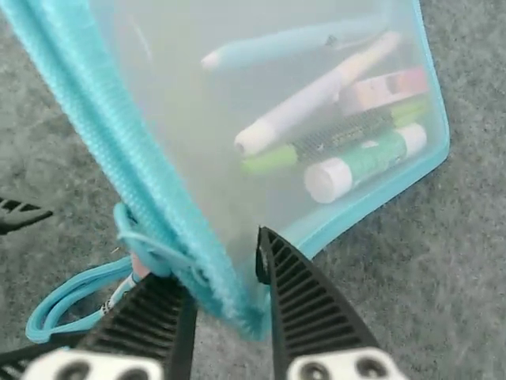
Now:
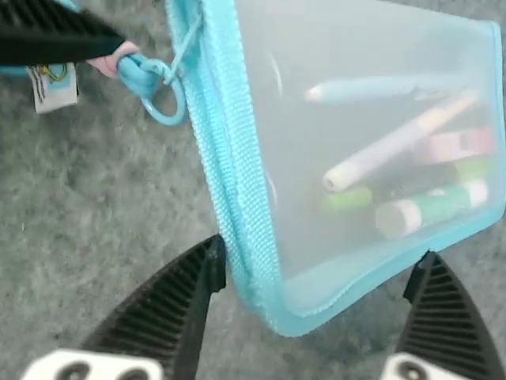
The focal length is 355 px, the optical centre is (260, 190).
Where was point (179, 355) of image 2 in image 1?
on the gripper
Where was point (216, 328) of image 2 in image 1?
out of view
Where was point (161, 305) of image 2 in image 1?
on the gripper
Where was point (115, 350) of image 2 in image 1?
on the gripper
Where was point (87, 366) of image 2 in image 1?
on the gripper
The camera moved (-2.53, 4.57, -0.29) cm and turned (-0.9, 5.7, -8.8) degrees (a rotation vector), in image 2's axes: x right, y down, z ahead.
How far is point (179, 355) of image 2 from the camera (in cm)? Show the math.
Same point in image 1: it moves with the camera, so can't triangulate
Depth by eye ≈ 8.3 cm
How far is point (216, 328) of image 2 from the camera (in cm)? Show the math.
Same point in image 1: out of view, so can't triangulate
Depth by eye ≈ 19.2 cm
